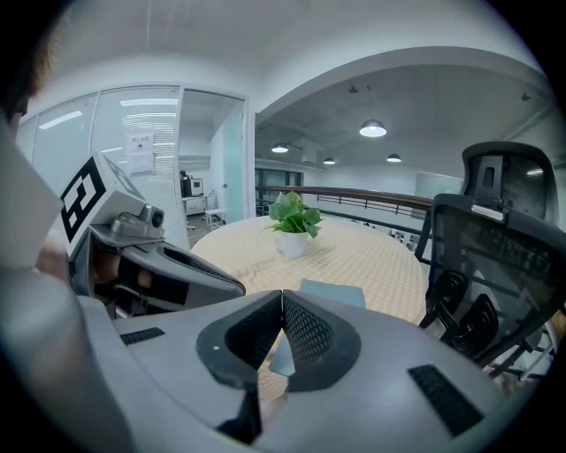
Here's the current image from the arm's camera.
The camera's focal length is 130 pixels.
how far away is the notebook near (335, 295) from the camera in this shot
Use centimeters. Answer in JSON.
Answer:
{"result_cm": 27}
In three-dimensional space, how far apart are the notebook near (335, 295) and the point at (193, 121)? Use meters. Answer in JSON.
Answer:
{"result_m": 5.07}
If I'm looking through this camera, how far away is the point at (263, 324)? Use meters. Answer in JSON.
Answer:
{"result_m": 0.08}
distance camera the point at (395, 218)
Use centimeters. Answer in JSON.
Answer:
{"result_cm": 450}
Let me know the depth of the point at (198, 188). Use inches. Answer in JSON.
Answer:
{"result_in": 122}
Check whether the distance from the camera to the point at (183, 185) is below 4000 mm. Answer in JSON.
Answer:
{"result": true}
